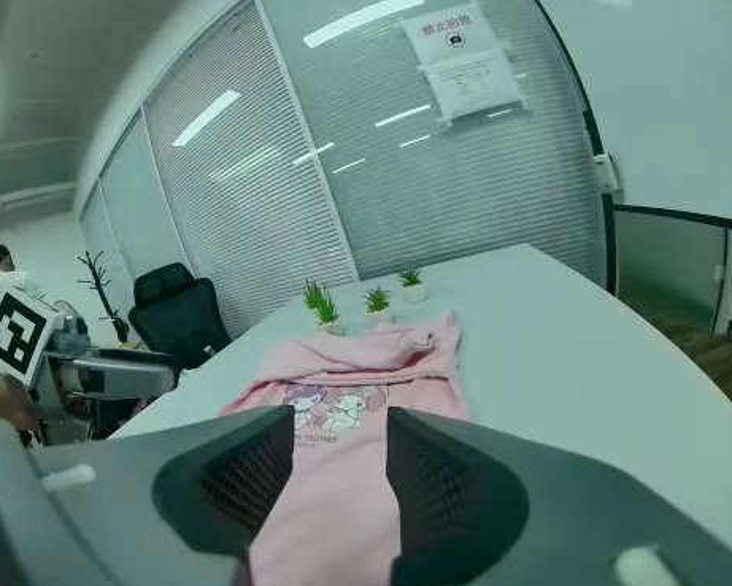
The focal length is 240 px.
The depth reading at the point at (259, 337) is 713 mm.
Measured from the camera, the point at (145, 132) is 1092 mm away.
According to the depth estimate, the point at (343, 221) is 1012 mm from the camera.
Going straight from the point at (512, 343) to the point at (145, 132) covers 2268 mm.
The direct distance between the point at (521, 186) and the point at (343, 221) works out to 723 mm.
